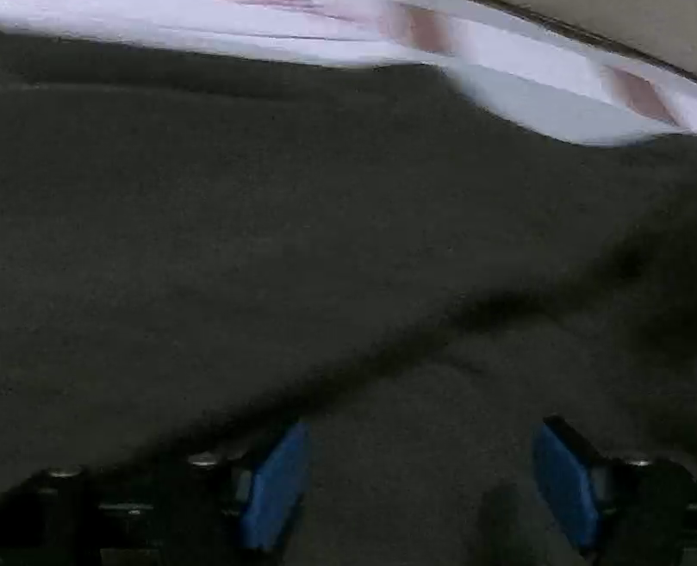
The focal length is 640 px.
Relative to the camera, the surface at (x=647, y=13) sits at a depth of 21.2 inches.
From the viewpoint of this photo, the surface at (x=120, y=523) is 3.6 inches away.
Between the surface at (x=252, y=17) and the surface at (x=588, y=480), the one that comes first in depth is the surface at (x=588, y=480).
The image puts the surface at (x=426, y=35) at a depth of 17.9 inches.
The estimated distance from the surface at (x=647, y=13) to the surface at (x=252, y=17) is 15.0 inches.
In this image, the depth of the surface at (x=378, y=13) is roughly 17.9 inches.
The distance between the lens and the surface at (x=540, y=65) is 19.0 inches.
